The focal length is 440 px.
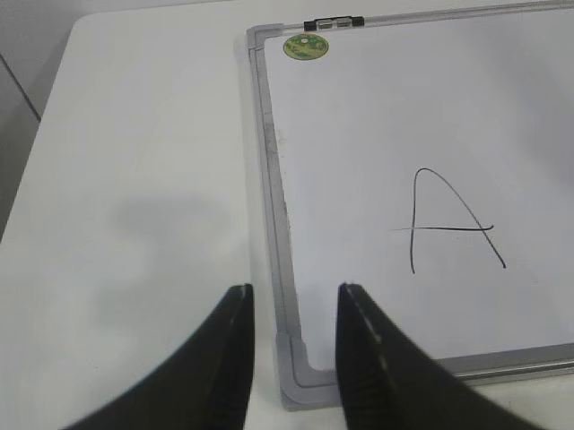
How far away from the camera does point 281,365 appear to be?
33.6cm

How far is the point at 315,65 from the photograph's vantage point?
0.58 meters

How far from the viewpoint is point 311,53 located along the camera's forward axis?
0.59m

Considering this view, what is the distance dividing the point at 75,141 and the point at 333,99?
0.984 feet

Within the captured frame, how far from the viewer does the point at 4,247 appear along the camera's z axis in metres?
0.41

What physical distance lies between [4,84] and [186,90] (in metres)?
0.35

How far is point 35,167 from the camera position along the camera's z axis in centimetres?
47.4

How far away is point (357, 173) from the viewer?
1.501ft

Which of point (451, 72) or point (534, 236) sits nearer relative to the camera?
point (534, 236)

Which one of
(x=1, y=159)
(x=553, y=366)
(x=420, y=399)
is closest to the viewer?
(x=420, y=399)

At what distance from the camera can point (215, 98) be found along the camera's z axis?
1.779 ft

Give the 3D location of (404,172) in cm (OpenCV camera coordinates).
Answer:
(12.2, -2.9, 45.7)

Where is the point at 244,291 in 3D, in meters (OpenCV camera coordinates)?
(-0.011, 0.023, 0.112)

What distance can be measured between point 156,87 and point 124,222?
21.1 cm

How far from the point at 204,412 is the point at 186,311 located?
31.7 centimetres

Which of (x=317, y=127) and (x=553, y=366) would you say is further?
(x=317, y=127)

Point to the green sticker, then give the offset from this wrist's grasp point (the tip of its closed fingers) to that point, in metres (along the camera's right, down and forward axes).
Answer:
(305, 46), offset (0.022, -0.246, 0.483)

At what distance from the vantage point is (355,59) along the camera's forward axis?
0.58 metres
